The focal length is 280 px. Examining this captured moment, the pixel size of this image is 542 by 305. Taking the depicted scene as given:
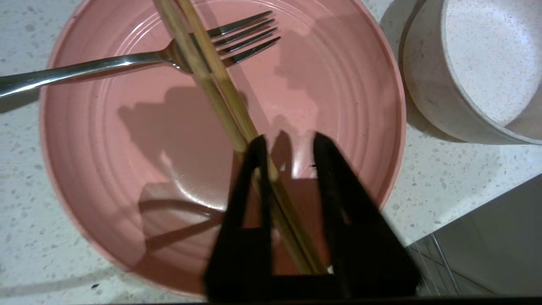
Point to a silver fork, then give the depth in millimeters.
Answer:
(127, 61), 165 millimeters

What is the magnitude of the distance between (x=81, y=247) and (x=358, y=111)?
18.9 cm

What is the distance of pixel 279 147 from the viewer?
176 millimetres

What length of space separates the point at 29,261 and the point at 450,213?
10.62 inches

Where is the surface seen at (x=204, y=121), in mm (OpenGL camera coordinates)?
(-41, 22, -173)

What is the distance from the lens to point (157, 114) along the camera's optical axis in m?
0.171

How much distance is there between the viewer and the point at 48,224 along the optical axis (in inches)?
6.55

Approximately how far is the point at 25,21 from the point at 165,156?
12.5 centimetres

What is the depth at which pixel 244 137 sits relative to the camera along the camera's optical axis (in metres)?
0.155

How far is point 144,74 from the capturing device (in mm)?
171

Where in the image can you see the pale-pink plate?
(106, 178)

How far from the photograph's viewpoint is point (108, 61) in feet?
0.531

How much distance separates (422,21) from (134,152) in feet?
0.606

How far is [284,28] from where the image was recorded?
17.5 cm

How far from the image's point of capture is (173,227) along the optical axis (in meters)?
0.166

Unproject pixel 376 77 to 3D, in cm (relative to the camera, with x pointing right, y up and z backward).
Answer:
(6.3, 4.8, -16.3)

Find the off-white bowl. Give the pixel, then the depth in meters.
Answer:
(474, 71), 0.184 meters
